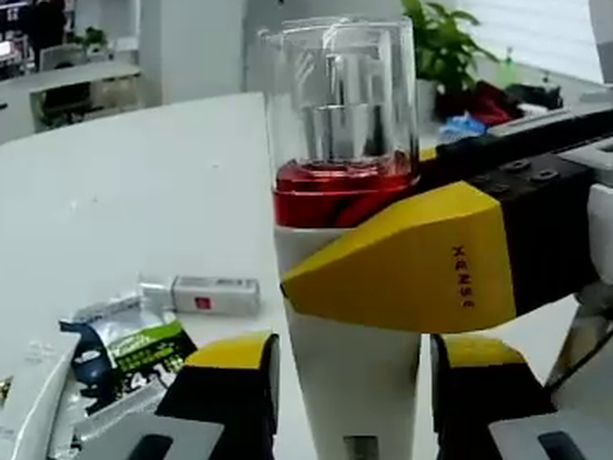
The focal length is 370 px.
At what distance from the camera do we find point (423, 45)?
33.07 inches

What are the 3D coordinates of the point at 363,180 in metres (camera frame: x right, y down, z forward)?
(0.013, -0.011, 0.080)

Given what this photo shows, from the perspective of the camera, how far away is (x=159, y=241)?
1.442ft

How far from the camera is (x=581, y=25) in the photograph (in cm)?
134.6

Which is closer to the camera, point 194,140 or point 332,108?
point 332,108

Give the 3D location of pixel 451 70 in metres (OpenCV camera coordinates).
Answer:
(0.385, -0.421, 0.853)

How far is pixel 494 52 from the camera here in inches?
70.71

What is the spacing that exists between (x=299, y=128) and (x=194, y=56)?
2893mm

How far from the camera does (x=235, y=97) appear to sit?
1.165m

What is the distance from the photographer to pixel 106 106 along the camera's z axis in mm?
3241

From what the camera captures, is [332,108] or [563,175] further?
[332,108]

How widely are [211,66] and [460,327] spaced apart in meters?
3.014

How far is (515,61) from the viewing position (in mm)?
1726

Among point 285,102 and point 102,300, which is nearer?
point 285,102

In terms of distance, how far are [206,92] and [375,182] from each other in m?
3.003

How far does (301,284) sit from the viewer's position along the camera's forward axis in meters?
0.079

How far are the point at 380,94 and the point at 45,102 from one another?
11.889 ft
